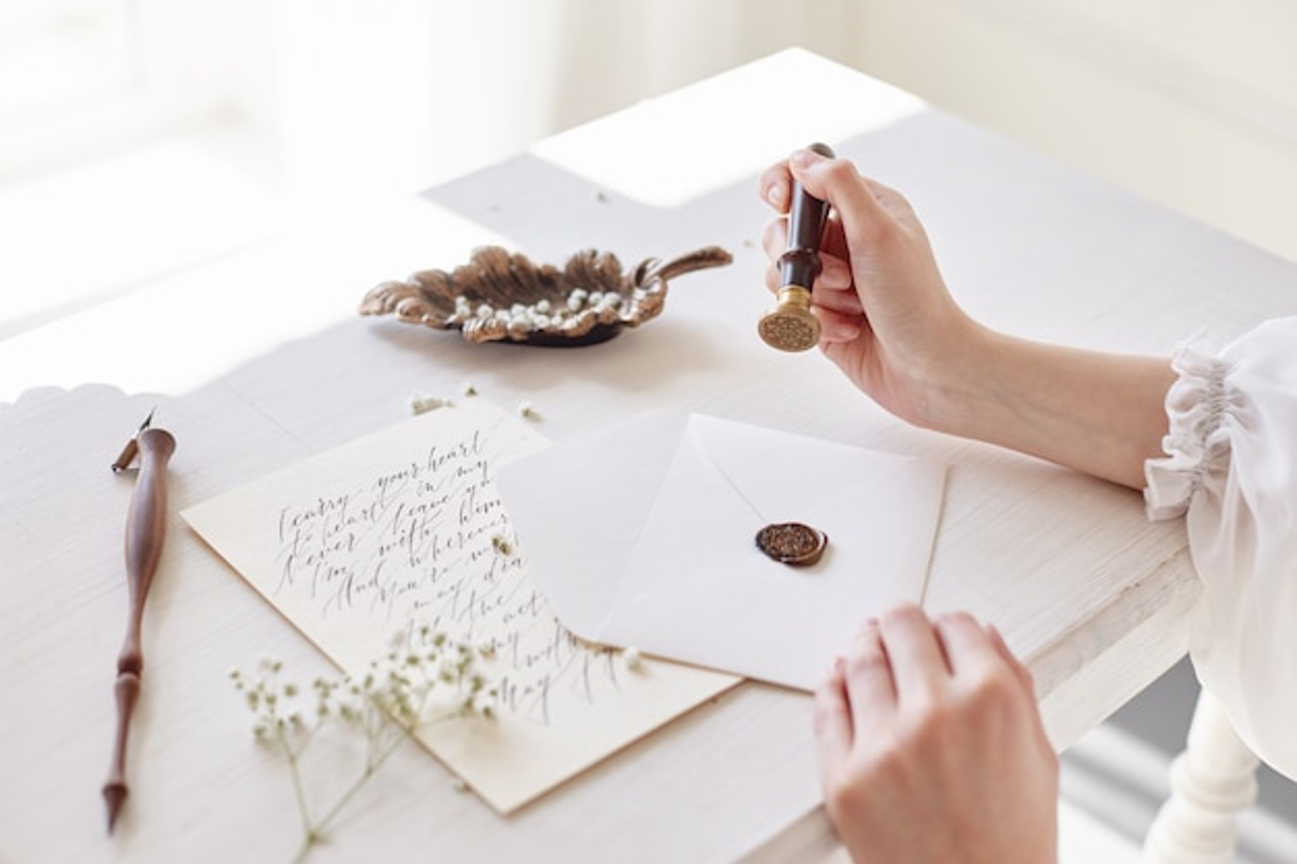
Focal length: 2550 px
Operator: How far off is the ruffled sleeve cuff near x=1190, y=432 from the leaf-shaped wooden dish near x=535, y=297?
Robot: approximately 29.8 centimeters
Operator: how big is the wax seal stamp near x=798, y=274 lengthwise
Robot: approximately 8.4 centimeters
